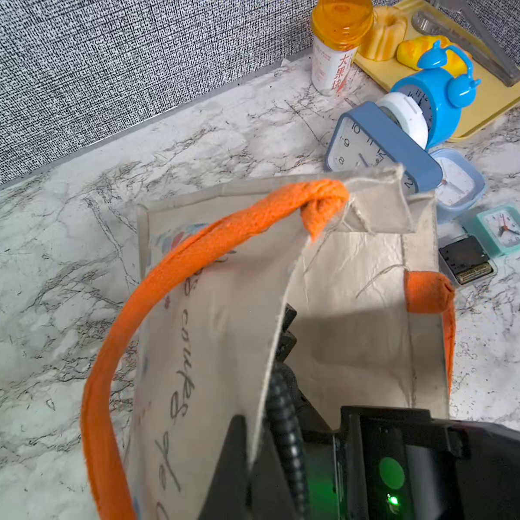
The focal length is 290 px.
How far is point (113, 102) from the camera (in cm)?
49.7
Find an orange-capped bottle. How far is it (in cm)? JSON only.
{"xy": [342, 18], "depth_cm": 44.5}
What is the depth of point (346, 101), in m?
0.511
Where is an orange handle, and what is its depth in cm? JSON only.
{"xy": [321, 197], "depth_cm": 10.2}
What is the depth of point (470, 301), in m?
0.393
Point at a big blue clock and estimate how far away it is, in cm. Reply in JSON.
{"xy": [443, 94], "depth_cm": 39.5}
